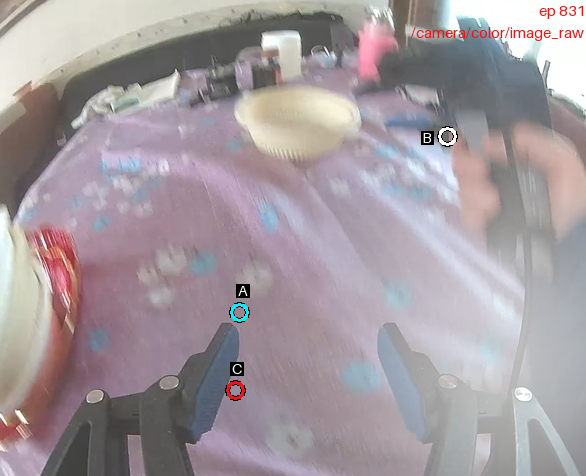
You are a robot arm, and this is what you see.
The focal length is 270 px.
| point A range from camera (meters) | 0.174 |
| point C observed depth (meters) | 0.137 |
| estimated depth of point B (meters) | 0.223 |
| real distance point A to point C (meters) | 0.053 |
